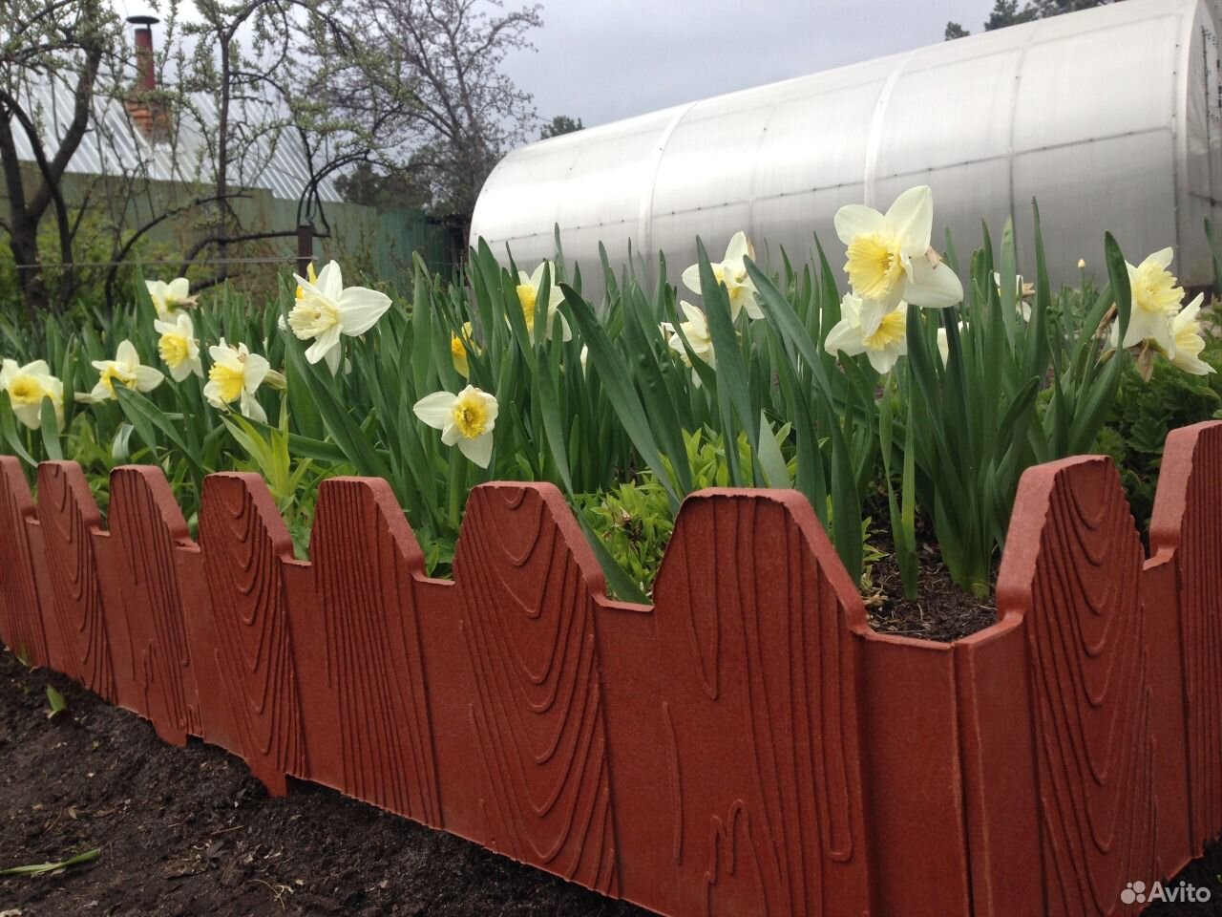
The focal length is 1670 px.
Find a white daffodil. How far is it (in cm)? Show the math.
Location: (895, 257)
Opposite edges: (873, 208), (913, 305)
Apparent size = sqrt((913 - 873)^2 + (305 - 208)^2) = 105 px
Real size: about 8.0 cm
Distance from the camera = focal length * real size / apparent size = 1670 * 8.0 / 105 = 127.2 cm
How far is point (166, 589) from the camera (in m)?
1.46
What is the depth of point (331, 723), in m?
1.38
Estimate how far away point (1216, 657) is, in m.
1.30
